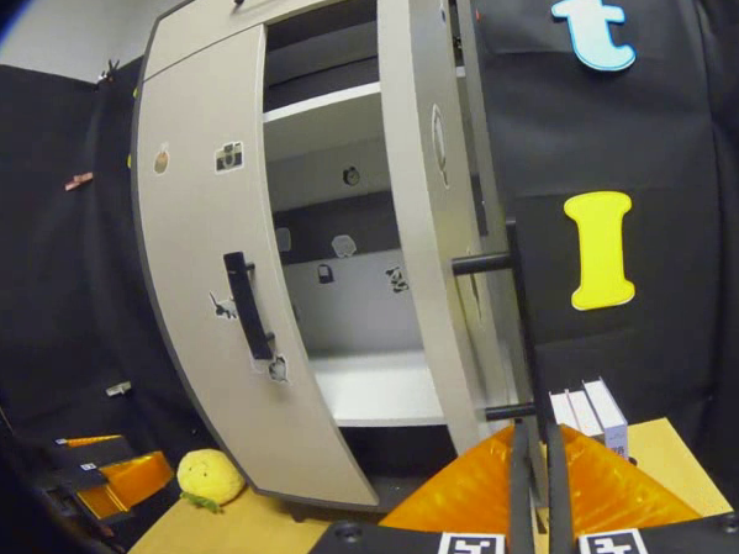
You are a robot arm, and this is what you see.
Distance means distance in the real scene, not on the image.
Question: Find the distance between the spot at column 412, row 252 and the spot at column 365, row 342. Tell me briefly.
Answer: Approximately 25.8in.

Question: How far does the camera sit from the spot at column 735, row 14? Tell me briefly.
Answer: It's about 16.6in away.

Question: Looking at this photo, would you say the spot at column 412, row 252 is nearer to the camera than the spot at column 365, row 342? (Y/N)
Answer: Y

